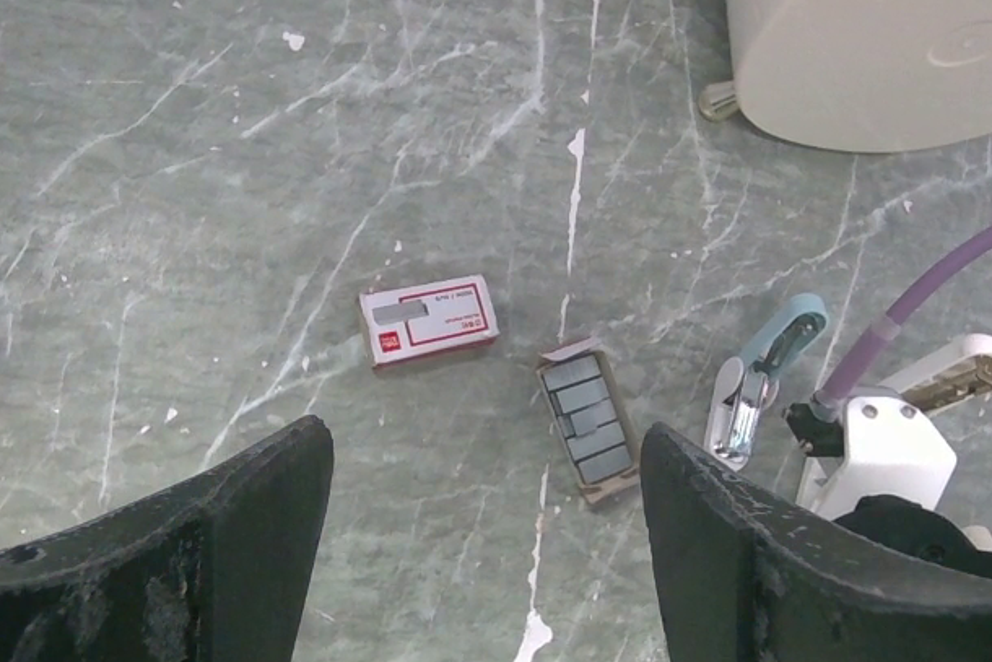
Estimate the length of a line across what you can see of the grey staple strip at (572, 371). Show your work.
Actual size ≈ 3.4 cm
Opposite edges: (543, 381), (597, 363)
Size in the image = √((597 - 543)² + (381 - 363)²) = 57 px
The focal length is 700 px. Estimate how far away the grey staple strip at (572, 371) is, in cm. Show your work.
Depth = focal length × actual size / size in the image = 700 × 3.4 / 57 = 41.8 cm
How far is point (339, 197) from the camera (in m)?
0.388
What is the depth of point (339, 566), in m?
0.343
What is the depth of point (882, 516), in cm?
20.7
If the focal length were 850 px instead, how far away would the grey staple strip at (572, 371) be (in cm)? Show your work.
Depth = focal length × actual size / size in the image = 850 × 3.4 / 57 = 50.7 cm
